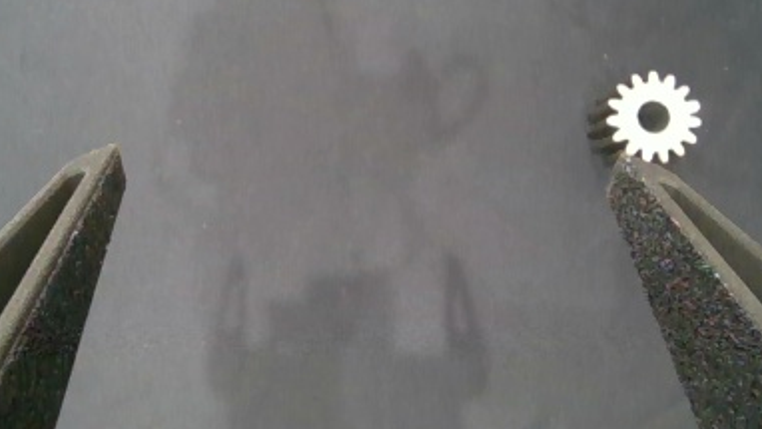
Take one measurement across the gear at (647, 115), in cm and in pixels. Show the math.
Physical span ≈ 4.1 cm
Edges: (612, 111), (701, 123)
Apparent span = √((701 − 612)² + (123 − 111)²) = 90 px
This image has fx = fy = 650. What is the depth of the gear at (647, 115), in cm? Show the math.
Distance = focal length × physical span ÷ apparent span = 650 × 4.1 ÷ 90 = 29.6 cm
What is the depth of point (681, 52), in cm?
32.3
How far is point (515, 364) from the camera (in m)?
0.31
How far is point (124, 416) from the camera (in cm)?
31.2
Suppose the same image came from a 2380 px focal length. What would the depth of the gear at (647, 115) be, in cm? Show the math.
Distance = focal length × physical span ÷ apparent span = 2380 × 4.1 ÷ 90 = 108.4 cm
